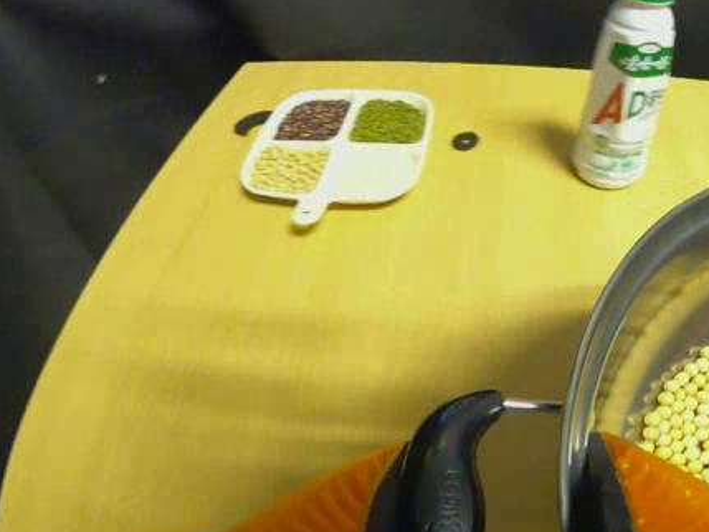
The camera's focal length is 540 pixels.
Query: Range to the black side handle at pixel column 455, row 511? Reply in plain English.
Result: The camera is 0.111 m from the black side handle at pixel column 455, row 511.
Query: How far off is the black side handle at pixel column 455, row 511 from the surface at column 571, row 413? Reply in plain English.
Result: Around 0.043 m.
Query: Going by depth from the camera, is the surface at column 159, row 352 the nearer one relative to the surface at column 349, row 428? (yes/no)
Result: No
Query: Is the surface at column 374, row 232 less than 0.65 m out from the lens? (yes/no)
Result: Yes
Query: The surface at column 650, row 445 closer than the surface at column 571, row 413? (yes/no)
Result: No
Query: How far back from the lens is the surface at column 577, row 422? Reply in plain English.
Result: The surface at column 577, row 422 sits about 0.127 m away.
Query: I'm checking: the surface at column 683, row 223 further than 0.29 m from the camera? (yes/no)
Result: No
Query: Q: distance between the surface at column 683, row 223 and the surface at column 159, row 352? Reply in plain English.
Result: Estimated: 0.336 m.
